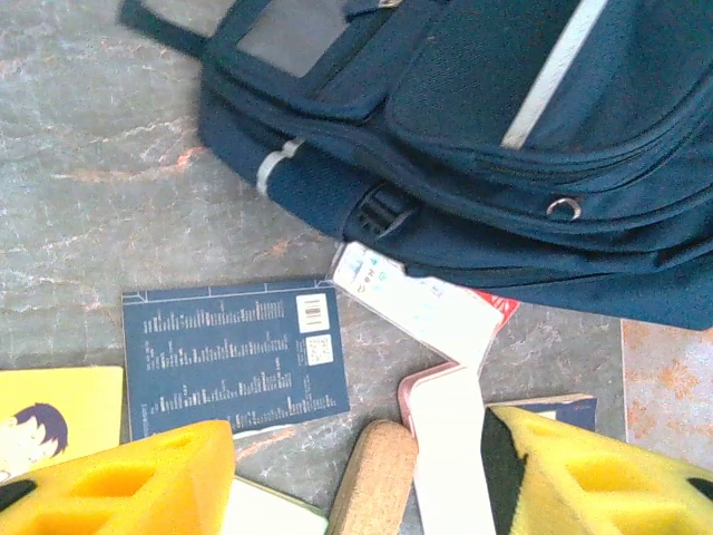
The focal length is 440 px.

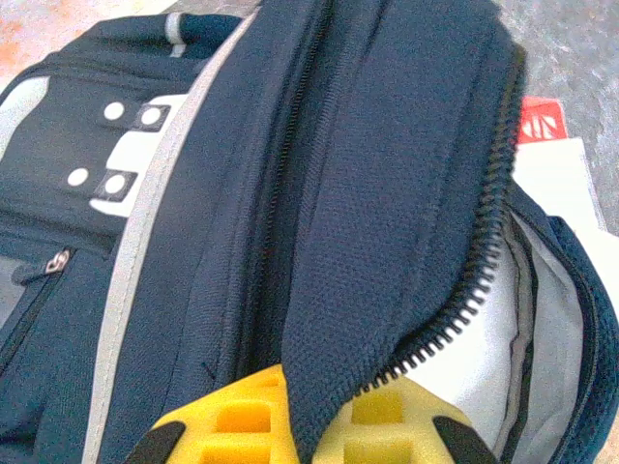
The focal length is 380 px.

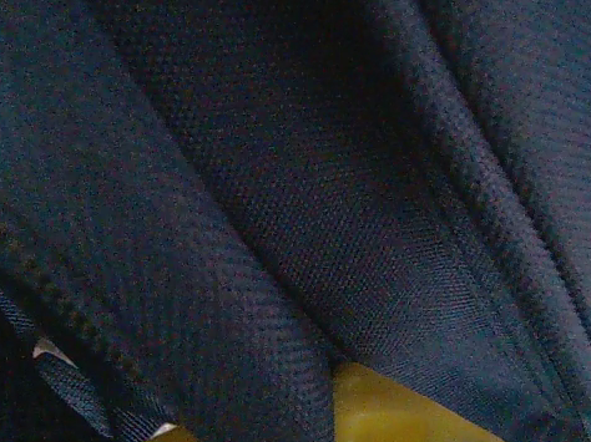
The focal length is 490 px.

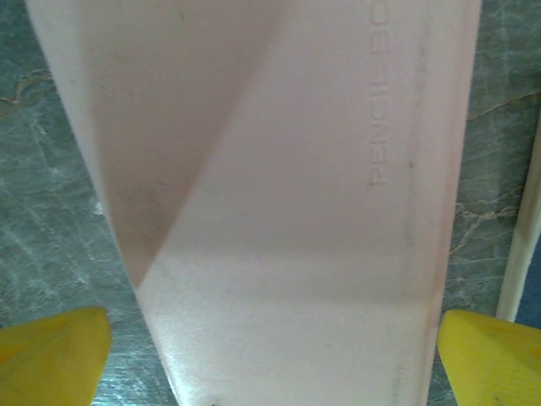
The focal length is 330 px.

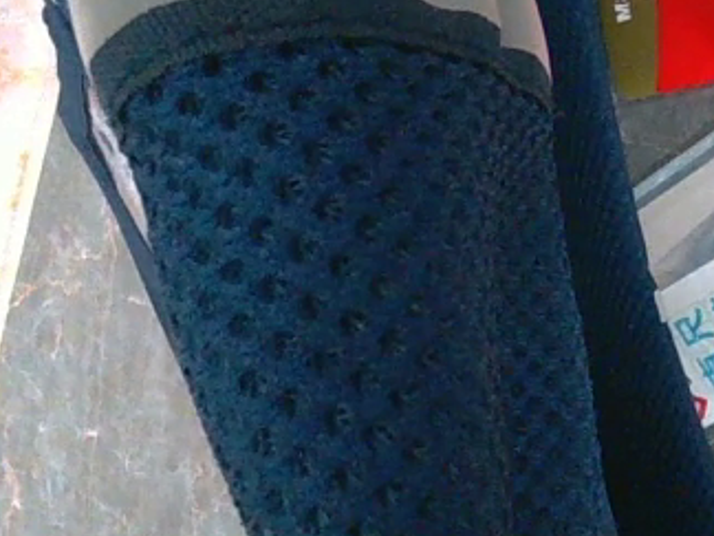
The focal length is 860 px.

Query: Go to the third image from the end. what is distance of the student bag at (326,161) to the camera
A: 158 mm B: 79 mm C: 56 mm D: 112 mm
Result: B
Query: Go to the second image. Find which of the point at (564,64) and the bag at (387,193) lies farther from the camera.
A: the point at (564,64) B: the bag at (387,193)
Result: A
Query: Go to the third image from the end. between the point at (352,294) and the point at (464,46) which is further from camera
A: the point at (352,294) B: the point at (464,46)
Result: A
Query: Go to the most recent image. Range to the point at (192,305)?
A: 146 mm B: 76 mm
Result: B
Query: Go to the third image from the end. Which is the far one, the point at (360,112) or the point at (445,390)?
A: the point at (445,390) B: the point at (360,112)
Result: A
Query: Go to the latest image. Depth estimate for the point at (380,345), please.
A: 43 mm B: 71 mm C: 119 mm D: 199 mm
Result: B
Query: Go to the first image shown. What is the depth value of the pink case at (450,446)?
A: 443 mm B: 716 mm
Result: A
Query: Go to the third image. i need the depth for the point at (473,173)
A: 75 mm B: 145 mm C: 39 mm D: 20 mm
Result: A
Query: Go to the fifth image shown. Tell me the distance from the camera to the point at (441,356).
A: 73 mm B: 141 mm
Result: A
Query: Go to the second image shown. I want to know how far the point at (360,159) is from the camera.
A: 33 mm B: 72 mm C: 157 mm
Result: B
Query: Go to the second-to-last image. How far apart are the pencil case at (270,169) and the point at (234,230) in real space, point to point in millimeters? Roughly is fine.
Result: 19 mm
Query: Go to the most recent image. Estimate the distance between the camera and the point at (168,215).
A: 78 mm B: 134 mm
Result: A
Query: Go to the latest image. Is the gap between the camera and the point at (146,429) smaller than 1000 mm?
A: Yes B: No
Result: A
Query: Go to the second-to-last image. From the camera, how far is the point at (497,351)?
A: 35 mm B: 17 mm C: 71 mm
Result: C
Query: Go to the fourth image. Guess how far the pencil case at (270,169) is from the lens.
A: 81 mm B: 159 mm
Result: A
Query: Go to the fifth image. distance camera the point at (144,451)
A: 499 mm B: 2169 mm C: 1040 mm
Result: A
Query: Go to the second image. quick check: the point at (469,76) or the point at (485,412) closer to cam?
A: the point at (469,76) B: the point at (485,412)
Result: A
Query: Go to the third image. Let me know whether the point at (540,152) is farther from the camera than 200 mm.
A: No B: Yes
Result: A
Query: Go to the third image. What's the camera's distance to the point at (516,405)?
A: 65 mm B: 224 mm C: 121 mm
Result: C
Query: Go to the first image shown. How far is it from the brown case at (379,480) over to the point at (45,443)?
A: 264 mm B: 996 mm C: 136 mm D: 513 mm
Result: A
